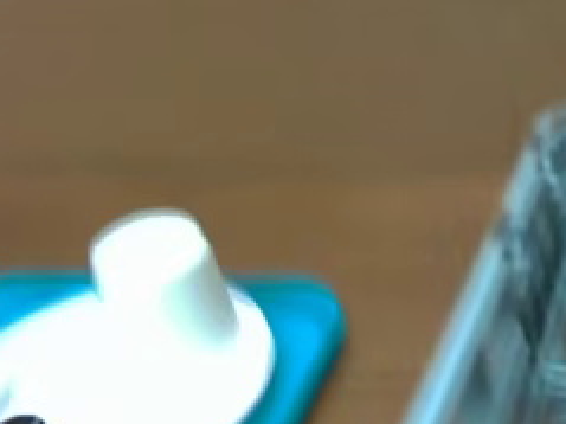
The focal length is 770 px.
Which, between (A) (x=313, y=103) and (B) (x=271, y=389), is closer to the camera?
(B) (x=271, y=389)

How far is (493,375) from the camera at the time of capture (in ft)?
0.935

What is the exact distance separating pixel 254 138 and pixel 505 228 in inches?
16.48

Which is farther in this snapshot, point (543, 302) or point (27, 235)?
point (27, 235)

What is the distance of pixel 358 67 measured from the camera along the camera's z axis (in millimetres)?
643

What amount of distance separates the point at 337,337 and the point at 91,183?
1.356 feet

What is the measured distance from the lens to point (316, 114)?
0.682m

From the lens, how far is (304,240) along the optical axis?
1.899ft

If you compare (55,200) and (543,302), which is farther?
(55,200)

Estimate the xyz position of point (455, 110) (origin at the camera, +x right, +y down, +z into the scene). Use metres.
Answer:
(0.144, -0.084, 0.622)

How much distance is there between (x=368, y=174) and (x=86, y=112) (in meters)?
0.299

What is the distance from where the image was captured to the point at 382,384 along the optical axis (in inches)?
16.11

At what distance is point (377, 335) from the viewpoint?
17.74 inches

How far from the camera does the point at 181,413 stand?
1.305 feet

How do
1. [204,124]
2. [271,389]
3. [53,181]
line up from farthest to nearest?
[53,181] → [204,124] → [271,389]

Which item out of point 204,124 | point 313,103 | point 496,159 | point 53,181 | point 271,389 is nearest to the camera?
point 271,389

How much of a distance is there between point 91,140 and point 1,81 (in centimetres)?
10.9

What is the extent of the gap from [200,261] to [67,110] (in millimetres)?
448

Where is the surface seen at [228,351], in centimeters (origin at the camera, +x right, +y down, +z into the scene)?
(-2.6, 7.3, 41.8)

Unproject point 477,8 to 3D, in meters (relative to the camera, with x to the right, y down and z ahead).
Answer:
(0.151, -0.158, 0.575)

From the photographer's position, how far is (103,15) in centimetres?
72.9

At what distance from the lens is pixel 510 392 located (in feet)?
0.998

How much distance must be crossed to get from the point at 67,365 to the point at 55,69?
15.82 inches
